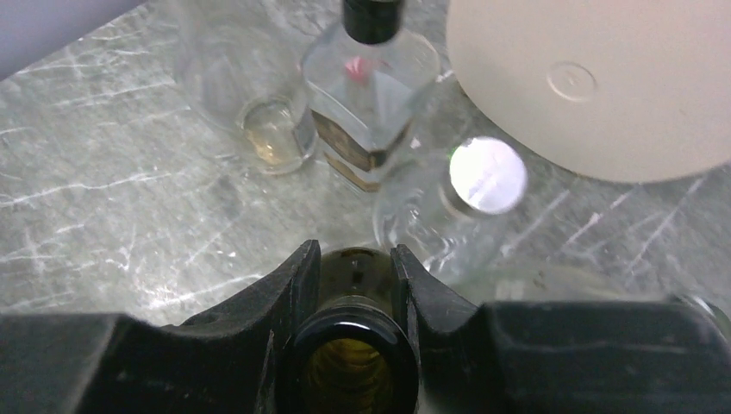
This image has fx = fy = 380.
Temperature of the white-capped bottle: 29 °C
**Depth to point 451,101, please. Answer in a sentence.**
The photo places point 451,101 at a depth of 16.4 inches.

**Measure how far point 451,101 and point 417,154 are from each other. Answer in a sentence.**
The actual distance between point 451,101 and point 417,154 is close to 2.9 inches.

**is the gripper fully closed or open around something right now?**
Partly open, around a bottle neck

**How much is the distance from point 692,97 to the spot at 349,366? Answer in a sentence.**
Point 692,97 and the spot at 349,366 are 10.4 inches apart.

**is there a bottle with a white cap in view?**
Yes, there's a clear bottle with a white cap.

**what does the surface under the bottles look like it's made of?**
It looks like grey marble or a marble-patterned material.

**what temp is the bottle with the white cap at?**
29 °C

